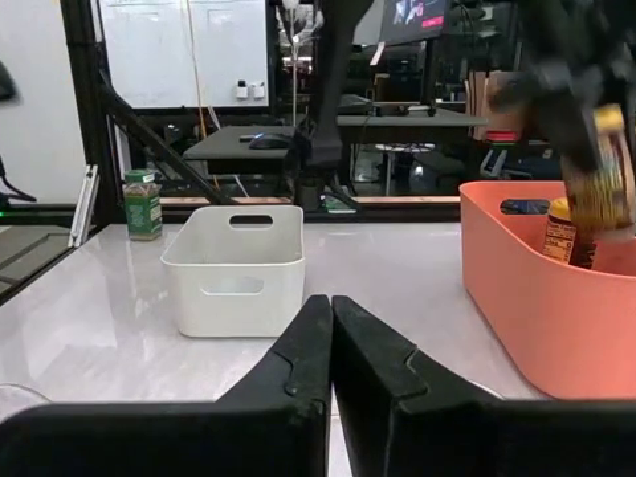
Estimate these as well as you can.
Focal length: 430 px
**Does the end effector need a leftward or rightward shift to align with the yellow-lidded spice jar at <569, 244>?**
right

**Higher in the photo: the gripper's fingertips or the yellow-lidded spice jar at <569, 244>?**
the yellow-lidded spice jar at <569, 244>

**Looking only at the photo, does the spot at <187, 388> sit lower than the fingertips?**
yes

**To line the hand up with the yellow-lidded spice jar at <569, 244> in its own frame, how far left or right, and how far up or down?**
right by 26.2 cm; down by 9.3 cm

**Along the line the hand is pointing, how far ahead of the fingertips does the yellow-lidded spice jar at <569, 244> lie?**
29.0 cm

